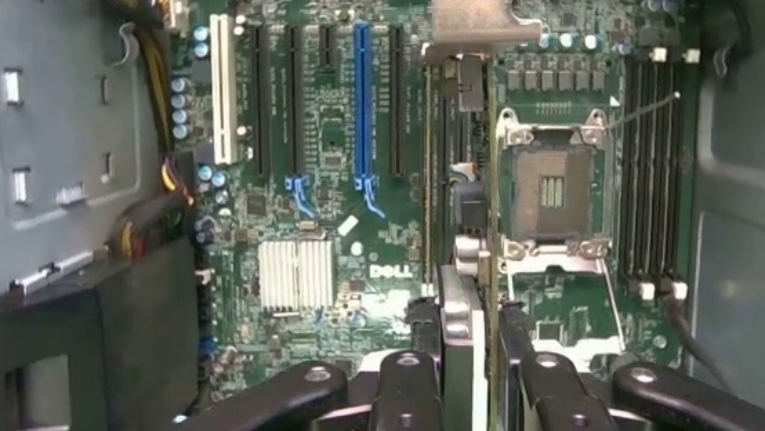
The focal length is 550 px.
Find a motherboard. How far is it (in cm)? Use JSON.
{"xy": [344, 149], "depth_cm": 33.0}
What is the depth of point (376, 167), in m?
0.331
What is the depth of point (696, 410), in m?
0.095
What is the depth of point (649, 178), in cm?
33.8
